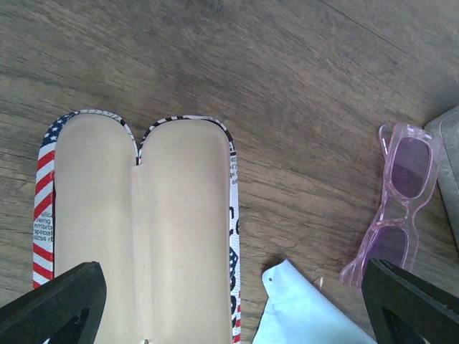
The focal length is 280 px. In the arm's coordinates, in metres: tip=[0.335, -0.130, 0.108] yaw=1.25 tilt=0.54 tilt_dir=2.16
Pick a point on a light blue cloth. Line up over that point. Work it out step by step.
Light blue cloth: at (298, 315)
Going straight down, the gripper lands at: (187, 230)
Offset right in the picture: about 0.089 m
Offset up in the picture: about -0.078 m
Picture right, in the arm's axes = (cos(yaw), sin(yaw)) = (cos(1.25), sin(1.25)) = (0.315, 0.949)
Picture up, in the arm's axes = (-sin(yaw), cos(yaw)) = (-0.949, 0.315)
Move = offset right * picture right + offset up * picture up = 0.089 * (0.315, 0.949) + (-0.078) * (-0.949, 0.315) = (0.102, 0.060) m
Goal = tip + move = (0.335, -0.130) + (0.102, 0.060) = (0.437, -0.070) m
Length of the move = sqrt(0.102^2 + 0.060^2) = 0.118 m
Lined up to begin with (within 0.02 m)? 0.118 >= 0.02, so no
